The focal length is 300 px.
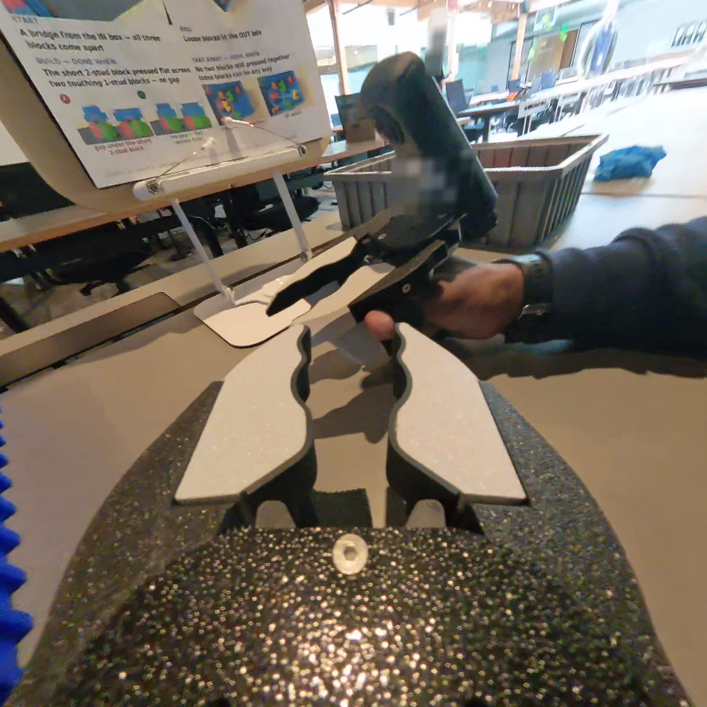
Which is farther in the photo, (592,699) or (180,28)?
(180,28)

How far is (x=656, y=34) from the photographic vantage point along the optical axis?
3.796 m

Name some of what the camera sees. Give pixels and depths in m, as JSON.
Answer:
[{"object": "grey bin", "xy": [535, 191], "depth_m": 0.381}]

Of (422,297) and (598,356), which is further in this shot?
(598,356)

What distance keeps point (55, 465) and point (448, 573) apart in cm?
32.4

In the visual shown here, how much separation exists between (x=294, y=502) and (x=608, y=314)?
0.849 ft

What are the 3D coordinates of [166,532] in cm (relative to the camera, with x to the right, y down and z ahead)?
(-3.5, 3.3, 5.5)

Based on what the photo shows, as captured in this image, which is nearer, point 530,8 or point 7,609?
point 7,609

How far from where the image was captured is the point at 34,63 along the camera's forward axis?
237 millimetres

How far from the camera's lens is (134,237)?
4.687 ft

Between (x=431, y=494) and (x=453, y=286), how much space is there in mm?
175

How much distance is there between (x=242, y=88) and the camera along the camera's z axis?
1.114ft

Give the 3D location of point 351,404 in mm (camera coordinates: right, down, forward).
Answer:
(-1, 42, 246)

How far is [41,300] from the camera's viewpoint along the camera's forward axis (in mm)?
2753

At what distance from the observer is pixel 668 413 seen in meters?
0.201

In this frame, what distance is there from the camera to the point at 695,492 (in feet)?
0.532

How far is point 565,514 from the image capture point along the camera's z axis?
2.30 inches

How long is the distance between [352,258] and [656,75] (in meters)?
6.007
